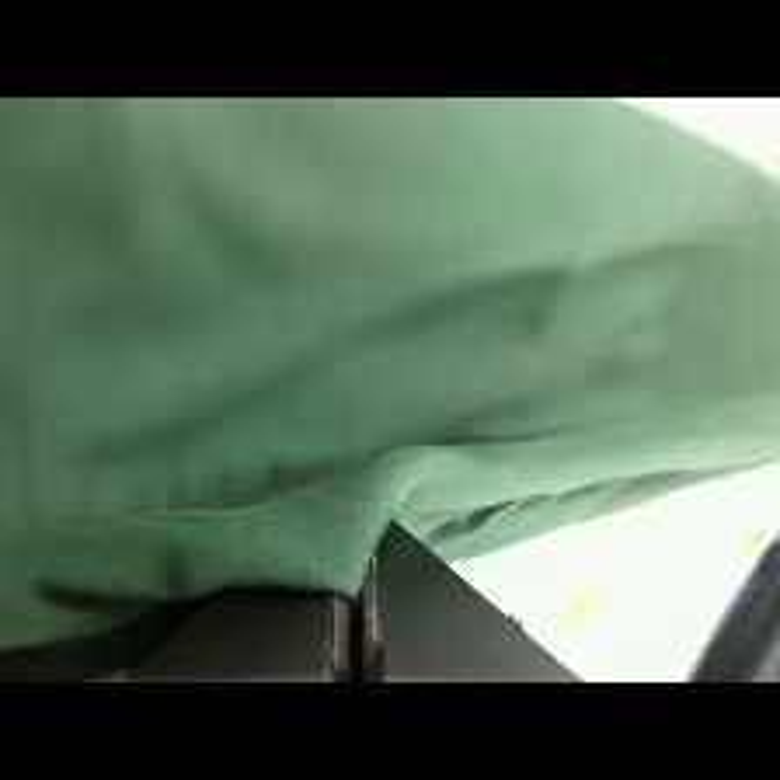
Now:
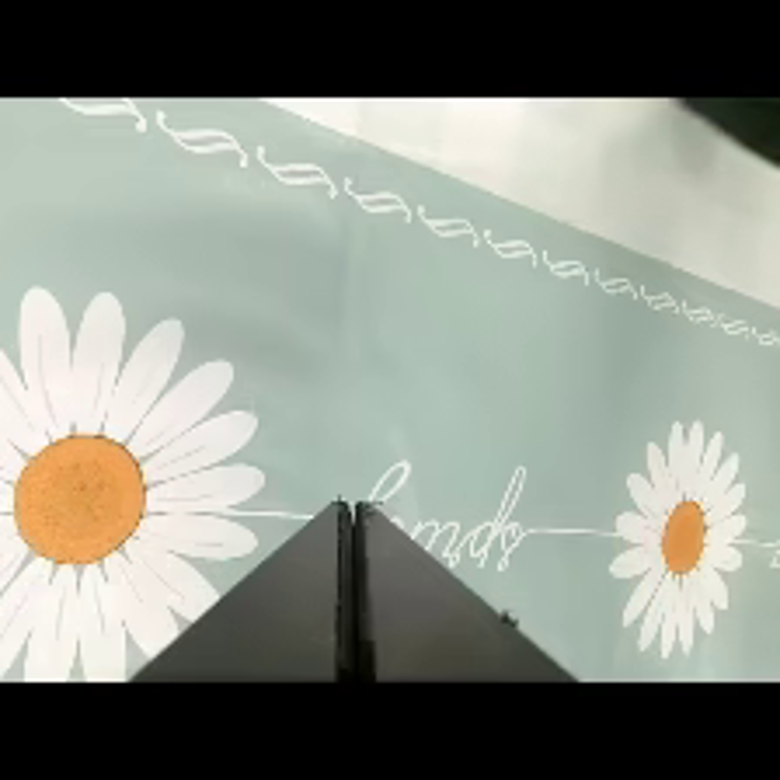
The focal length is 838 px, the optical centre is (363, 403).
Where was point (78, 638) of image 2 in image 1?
out of view
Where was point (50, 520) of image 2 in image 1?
out of view
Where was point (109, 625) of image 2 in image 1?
out of view
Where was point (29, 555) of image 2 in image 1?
out of view
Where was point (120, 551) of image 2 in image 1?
out of view
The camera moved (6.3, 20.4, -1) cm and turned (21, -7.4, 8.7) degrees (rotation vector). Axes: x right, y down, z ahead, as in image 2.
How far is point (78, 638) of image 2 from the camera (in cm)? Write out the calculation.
In image 1: out of view, so can't triangulate
Depth by eye ≈ 24.5 cm
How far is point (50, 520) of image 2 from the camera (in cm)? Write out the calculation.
In image 1: out of view, so can't triangulate
Depth by eye ≈ 23.8 cm
